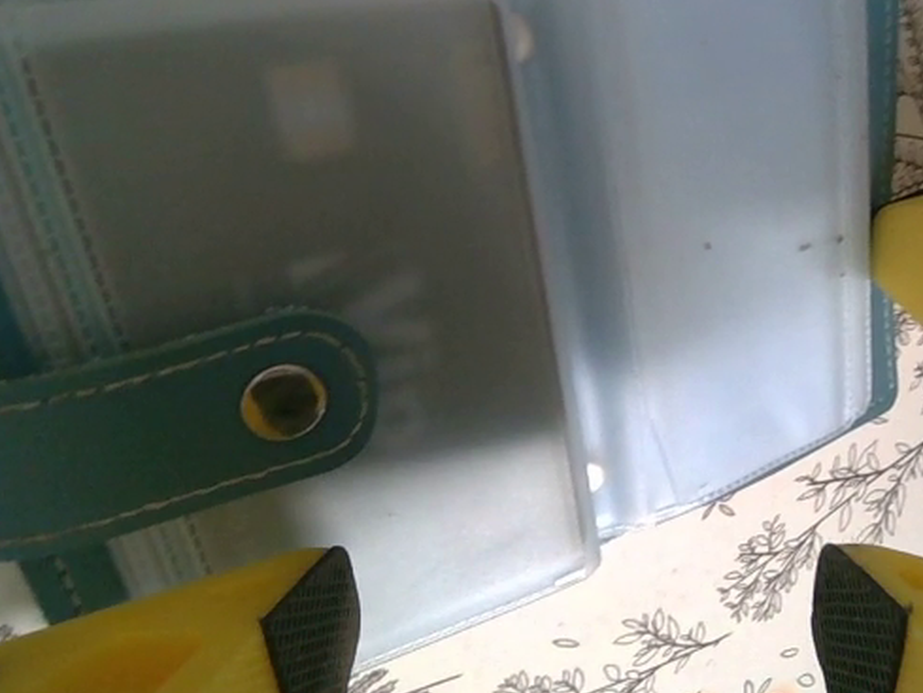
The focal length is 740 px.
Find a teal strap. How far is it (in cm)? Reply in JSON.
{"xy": [80, 456], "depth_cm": 8.0}
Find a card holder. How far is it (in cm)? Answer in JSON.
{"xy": [561, 163], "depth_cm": 10.8}
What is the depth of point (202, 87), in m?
0.083
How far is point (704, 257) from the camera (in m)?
0.124
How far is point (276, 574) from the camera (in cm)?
8.2
